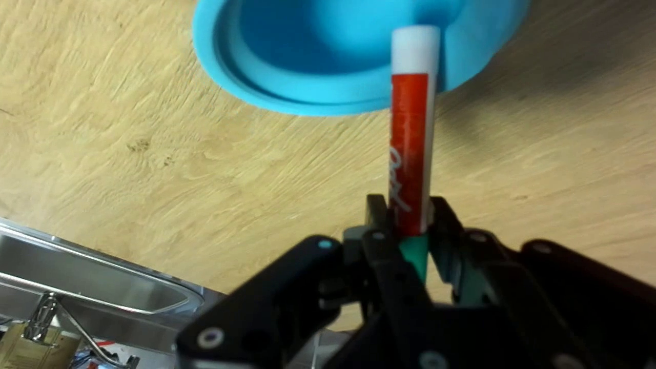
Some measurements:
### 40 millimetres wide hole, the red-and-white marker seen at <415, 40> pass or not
Yes.

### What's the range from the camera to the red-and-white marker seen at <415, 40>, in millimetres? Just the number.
134

